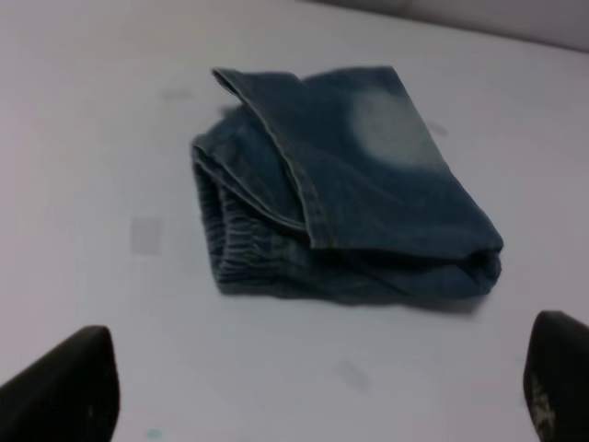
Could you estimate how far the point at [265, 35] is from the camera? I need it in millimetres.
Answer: 490 mm, roughly.
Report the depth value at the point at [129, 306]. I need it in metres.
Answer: Roughly 0.313 m from the viewpoint.
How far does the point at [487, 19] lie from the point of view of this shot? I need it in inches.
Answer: The camera is 23.9 in from the point at [487, 19].
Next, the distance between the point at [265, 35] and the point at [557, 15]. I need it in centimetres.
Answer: I get 33.9 cm.
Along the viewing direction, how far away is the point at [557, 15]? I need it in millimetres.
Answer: Depth: 612 mm.
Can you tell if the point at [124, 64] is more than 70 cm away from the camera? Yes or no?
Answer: no
